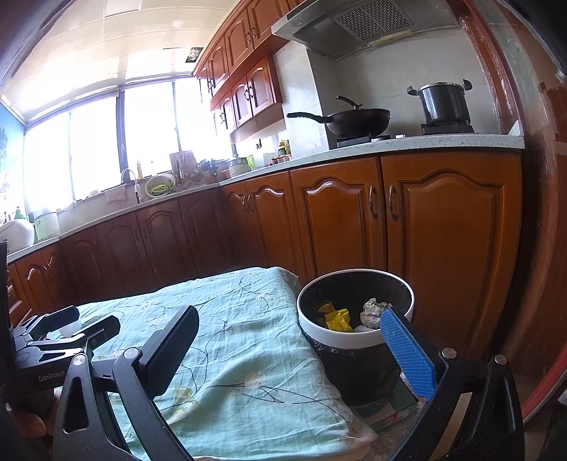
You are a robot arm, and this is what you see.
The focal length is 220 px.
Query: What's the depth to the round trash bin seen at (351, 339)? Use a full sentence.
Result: Looking through the camera, the round trash bin seen at (351, 339) is about 10.2 inches away.
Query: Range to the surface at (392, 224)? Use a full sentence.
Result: The camera sees the surface at (392, 224) at a depth of 25.6 inches.
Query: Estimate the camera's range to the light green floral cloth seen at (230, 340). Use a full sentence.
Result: The image puts the light green floral cloth seen at (230, 340) at a depth of 13.1 inches.
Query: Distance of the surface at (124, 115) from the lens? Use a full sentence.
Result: By my estimate, the surface at (124, 115) is 60.8 inches from the camera.
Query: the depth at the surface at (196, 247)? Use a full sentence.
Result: Relative to the camera, the surface at (196, 247) sits at a depth of 63.8 inches.
